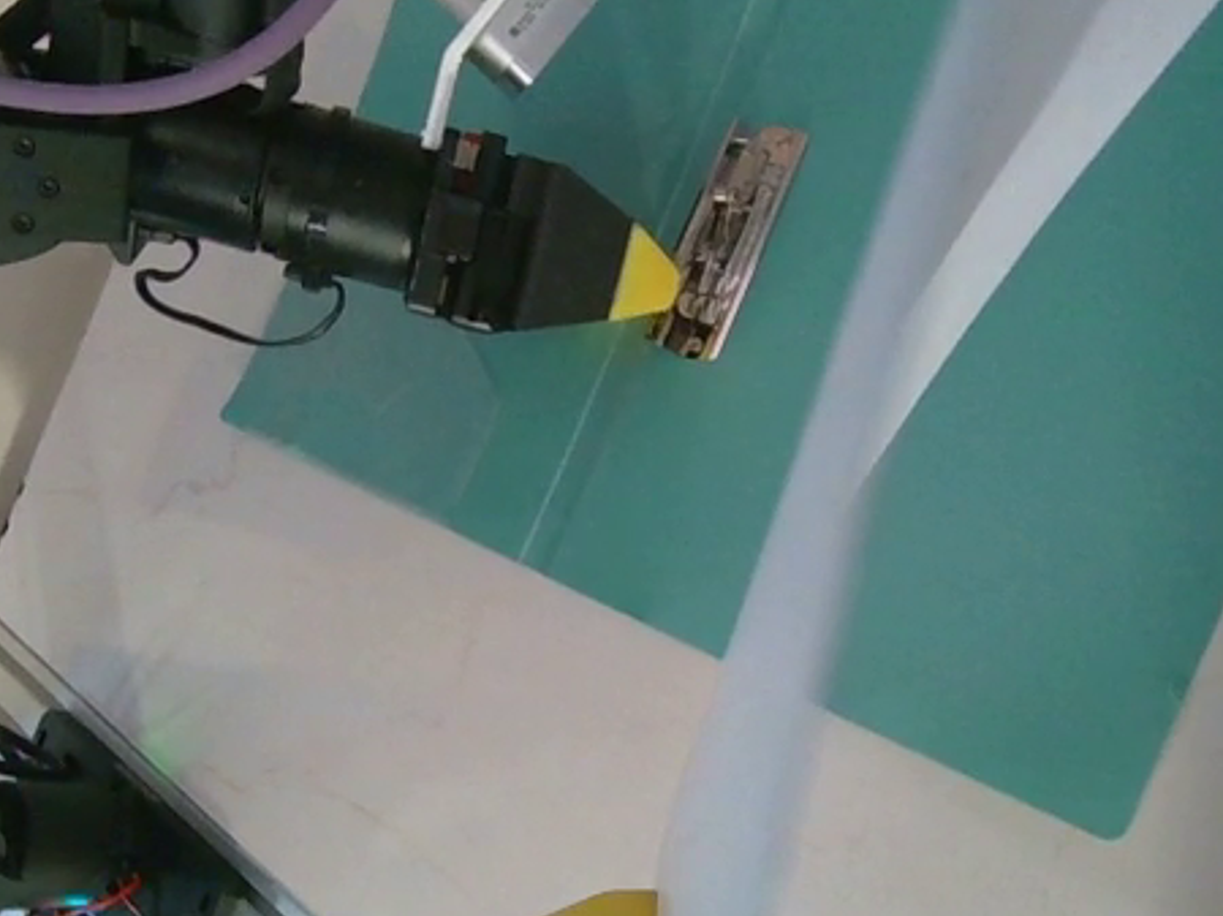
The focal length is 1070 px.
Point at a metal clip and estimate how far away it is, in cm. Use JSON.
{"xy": [735, 216], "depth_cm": 42.8}
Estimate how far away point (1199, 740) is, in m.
0.310
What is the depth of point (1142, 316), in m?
0.340
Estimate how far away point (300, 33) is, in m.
0.331
